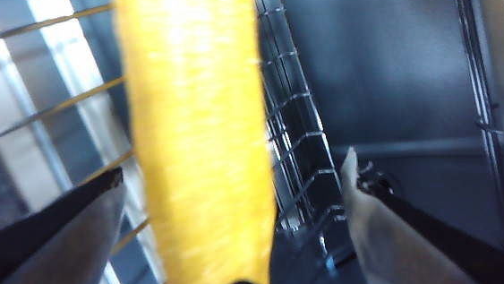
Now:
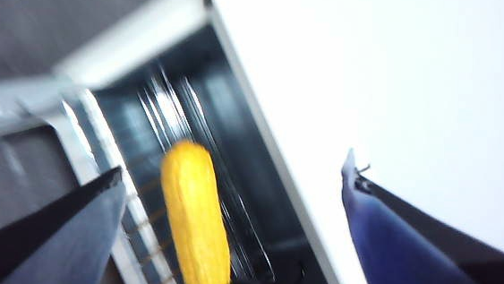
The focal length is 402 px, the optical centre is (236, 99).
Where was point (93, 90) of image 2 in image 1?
out of view
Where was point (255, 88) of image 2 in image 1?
out of view
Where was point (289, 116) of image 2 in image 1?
out of view
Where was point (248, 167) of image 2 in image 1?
[328, 28]
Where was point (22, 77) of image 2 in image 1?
out of view
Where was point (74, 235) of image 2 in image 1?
on the gripper
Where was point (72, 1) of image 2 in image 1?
out of view
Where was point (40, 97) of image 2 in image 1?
out of view
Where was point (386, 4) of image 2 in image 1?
out of view
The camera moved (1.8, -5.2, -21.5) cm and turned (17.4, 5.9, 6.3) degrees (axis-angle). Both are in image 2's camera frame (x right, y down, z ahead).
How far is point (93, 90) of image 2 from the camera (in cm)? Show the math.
Same point in image 1: out of view, so can't triangulate
Estimated depth ≈ 36.1 cm
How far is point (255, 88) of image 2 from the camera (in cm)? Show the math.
Same point in image 1: out of view, so can't triangulate
Estimated depth ≈ 29.1 cm
